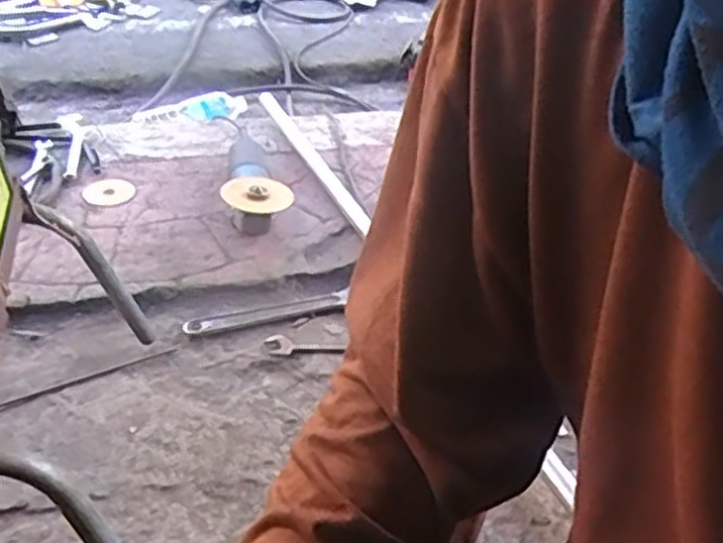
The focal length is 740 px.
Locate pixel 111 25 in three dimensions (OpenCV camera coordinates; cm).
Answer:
(-65.7, -64.6, 194.8)

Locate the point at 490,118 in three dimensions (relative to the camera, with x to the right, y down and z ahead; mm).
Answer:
(46, -55, 265)

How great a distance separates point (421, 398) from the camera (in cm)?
33.7

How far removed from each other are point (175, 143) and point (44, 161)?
8.49 inches

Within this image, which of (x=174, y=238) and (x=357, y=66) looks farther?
(x=357, y=66)

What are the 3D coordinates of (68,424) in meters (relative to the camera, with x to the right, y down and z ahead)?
(-0.319, 0.167, 0.809)

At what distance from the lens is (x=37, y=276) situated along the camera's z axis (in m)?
0.983

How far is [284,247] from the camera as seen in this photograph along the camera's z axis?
3.511 ft

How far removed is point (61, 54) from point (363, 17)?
85.1 cm

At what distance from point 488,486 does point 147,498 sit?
482 millimetres

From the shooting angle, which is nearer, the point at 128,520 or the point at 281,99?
the point at 128,520

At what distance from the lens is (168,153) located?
126.3 centimetres

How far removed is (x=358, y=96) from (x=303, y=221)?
33.51 inches

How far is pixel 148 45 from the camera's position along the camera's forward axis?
1.876 m

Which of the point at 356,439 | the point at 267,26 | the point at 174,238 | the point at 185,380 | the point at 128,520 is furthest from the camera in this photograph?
the point at 267,26

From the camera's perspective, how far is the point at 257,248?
3.474 feet

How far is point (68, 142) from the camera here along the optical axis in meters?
1.249

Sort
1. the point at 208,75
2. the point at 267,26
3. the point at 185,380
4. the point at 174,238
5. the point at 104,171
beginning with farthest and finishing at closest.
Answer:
1. the point at 267,26
2. the point at 208,75
3. the point at 104,171
4. the point at 174,238
5. the point at 185,380

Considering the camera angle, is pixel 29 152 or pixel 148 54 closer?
pixel 29 152

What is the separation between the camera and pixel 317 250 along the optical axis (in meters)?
1.065

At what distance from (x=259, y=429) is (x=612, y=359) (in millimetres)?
625

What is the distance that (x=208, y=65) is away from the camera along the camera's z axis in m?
1.848

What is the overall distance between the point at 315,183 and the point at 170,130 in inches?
12.66
